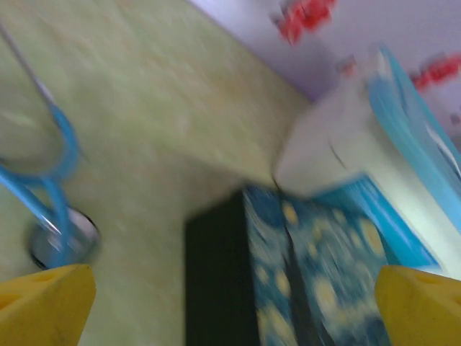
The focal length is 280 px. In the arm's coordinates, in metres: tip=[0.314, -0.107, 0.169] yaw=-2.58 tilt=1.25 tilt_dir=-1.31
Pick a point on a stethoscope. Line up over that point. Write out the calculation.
Stethoscope: at (58, 238)
Going straight down, the gripper lands at: (85, 315)
Offset right in the picture ≈ -0.035 m
Offset up in the picture ≈ 0.041 m
Picture right, in the arm's axes = (cos(yaw), sin(yaw)) = (cos(-2.58), sin(-2.58)) = (-0.846, -0.533)
Picture up, in the arm's axes = (-sin(yaw), cos(yaw)) = (0.533, -0.846)
Move = offset right * picture right + offset up * picture up = -0.035 * (-0.846, -0.533) + 0.041 * (0.533, -0.846) = (0.051, -0.016) m
Goal = tip + move = (0.314, -0.107) + (0.051, -0.016) = (0.365, -0.123) m
Length of the move = sqrt(0.051^2 + (-0.016)^2) = 0.053 m
Already lined up (within 0.02 m)? 0.053 >= 0.02, so no
